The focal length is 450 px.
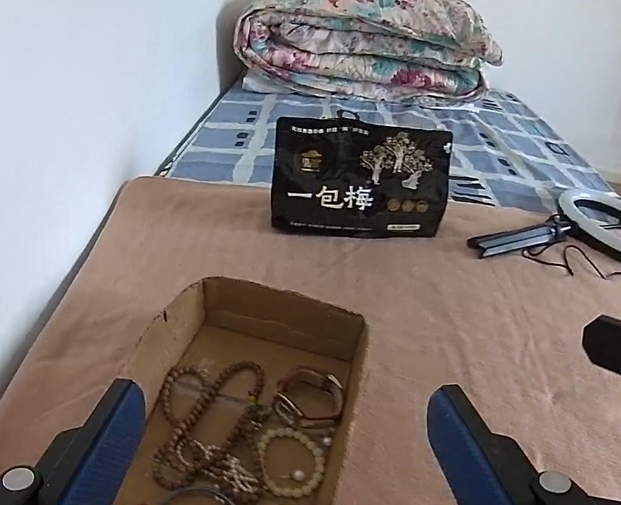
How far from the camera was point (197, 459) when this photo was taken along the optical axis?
1.048 ft

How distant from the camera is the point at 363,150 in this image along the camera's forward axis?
569mm

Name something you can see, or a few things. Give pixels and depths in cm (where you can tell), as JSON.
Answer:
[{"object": "folded floral quilt", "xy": [365, 43], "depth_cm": 113.3}, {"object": "blanket", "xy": [465, 350], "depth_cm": 45.5}, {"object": "brown strap bracelet", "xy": [314, 396]}, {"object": "shallow cardboard box", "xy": [351, 365]}, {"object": "folded stand", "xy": [521, 239], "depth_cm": 62.1}, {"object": "pale bead bracelet", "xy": [293, 461]}]

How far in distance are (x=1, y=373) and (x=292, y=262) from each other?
14.16 inches

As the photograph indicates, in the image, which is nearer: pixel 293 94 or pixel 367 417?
pixel 367 417

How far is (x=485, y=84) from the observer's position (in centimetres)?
117.8

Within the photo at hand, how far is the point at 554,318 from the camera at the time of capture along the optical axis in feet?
1.661

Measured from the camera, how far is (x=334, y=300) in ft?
1.662

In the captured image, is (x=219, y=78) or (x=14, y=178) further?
(x=219, y=78)

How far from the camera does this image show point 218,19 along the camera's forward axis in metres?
1.086

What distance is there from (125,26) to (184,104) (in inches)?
13.36

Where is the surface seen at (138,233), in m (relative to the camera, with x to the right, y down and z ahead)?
(-0.228, -0.027, 0.578)

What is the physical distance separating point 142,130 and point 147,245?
10.20 inches

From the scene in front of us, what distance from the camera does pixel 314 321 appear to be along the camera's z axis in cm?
41.5

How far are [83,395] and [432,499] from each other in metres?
0.315

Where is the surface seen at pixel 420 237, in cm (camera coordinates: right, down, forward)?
(15.5, -2.1, 62.6)

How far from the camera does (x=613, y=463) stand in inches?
13.15

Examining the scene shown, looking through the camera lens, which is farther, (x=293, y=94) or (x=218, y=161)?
(x=293, y=94)
